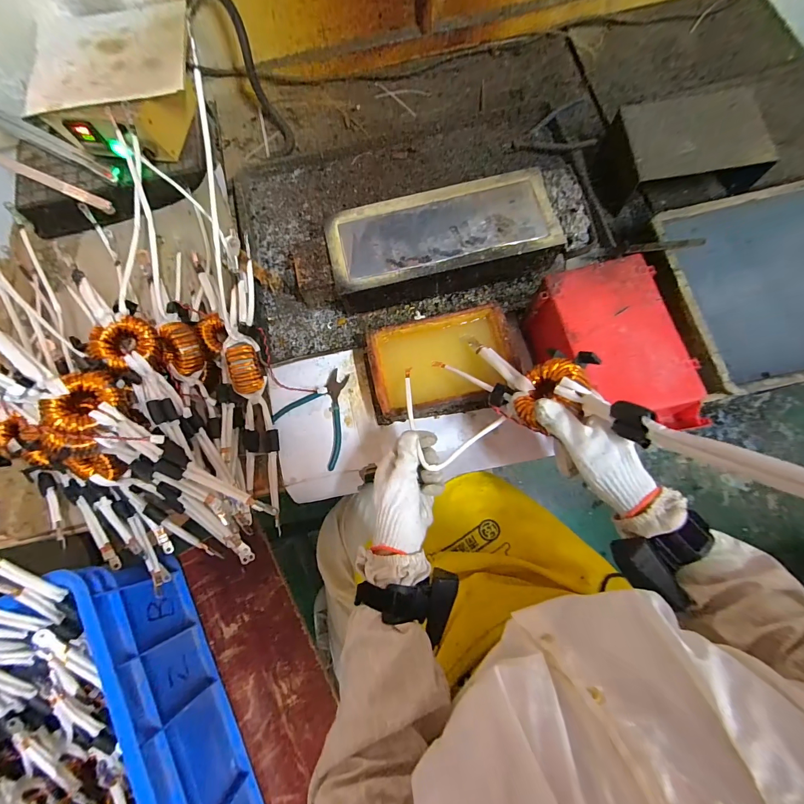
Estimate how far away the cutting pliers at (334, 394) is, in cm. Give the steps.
Edge pixels: (333, 369), (333, 470)
True size parallel to the image plane: about 15.6 cm
Size in pixels = 470 - 369 = 101 px
Focal length: about 370 px
Distance = focal length * true size / size in pixels = 370 * 15.6 / 101 = 57.1 cm
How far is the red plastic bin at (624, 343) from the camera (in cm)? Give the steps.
Edge pixels: (534, 361), (697, 362)
True size parallel to the image plane: about 22.3 cm
Size in pixels = sqrt((697 - 534)^2 + (362 - 361)^2) = 163 px
Distance = focal length * true size / size in pixels = 370 * 22.3 / 163 = 50.6 cm
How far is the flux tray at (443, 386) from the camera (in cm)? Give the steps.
Edge pixels: (370, 379), (516, 347)
True size parallel to the image plane: about 22.1 cm
Size in pixels = sqrt((516 - 370)^2 + (379 - 347)^2) = 149 px
Distance = focal length * true size / size in pixels = 370 * 22.1 / 149 = 54.9 cm
